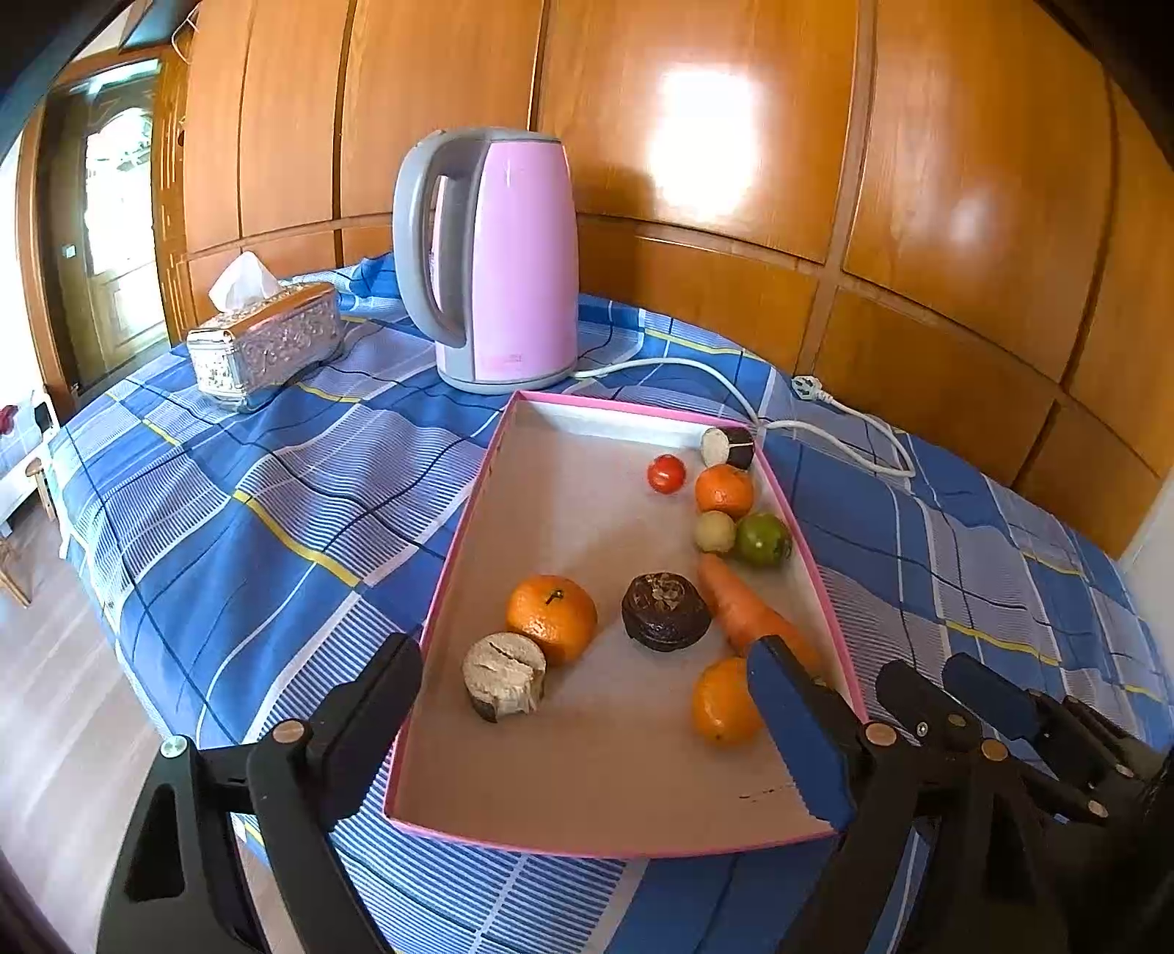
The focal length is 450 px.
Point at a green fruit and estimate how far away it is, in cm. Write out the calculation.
Pixel: (764, 538)
Edge pixels: (763, 512), (763, 566)
Size in the image = 566 - 512 = 54 px
True size ~ 3.1 cm
Distance = focal length * true size / size in the image = 450 * 3.1 / 54 = 25.8 cm
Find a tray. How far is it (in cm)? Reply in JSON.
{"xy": [605, 773], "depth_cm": 15.6}
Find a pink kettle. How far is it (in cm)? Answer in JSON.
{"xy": [491, 293], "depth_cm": 33.3}
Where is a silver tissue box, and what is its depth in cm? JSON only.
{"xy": [246, 352], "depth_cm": 33.6}
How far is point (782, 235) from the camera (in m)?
0.40
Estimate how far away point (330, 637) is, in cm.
18.5
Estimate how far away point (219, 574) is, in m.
0.20
